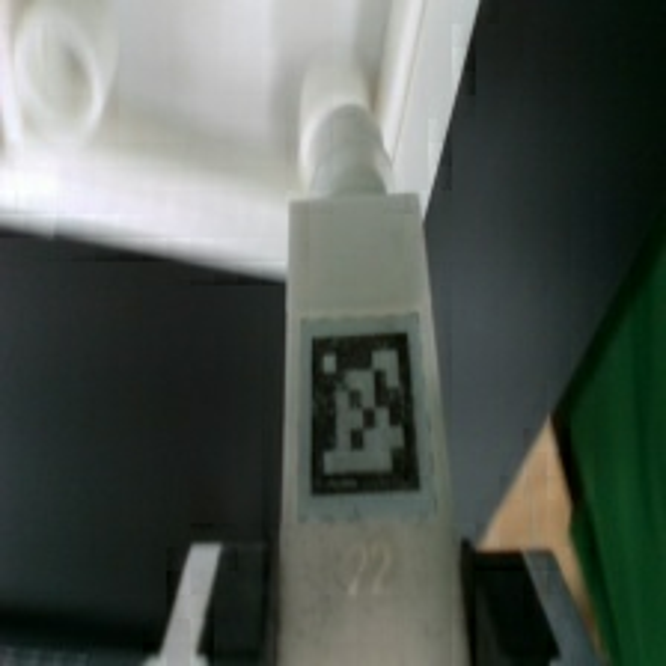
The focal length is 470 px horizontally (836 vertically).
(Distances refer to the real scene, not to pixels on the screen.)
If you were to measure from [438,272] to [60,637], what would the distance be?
0.474m

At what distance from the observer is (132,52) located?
21.4 cm

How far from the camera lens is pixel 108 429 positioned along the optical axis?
1.138 feet

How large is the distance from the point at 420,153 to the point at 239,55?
3.47 inches

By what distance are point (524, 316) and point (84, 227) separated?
0.264 m

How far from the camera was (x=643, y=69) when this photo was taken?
236 mm

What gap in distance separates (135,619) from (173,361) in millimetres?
266

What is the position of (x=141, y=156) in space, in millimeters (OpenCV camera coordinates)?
(-88, -43, 211)

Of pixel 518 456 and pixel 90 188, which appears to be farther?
pixel 518 456

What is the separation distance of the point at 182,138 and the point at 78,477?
0.777 feet

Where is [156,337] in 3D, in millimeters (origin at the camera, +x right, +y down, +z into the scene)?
(-118, 4, 305)

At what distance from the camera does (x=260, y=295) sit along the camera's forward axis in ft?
0.959

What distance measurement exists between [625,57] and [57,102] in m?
0.265

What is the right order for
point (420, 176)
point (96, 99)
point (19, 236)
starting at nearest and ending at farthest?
point (96, 99) < point (420, 176) < point (19, 236)

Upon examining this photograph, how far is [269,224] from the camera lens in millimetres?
234

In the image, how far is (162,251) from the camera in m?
0.273

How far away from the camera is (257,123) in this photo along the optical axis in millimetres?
229

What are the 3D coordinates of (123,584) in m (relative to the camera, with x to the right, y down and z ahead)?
(-0.209, 0.141, 0.461)

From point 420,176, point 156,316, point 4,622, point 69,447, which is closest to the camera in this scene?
point 420,176

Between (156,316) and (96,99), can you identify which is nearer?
(96,99)

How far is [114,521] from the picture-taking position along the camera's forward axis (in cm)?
40.7

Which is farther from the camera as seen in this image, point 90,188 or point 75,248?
point 75,248

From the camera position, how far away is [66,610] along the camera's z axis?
48.1 centimetres
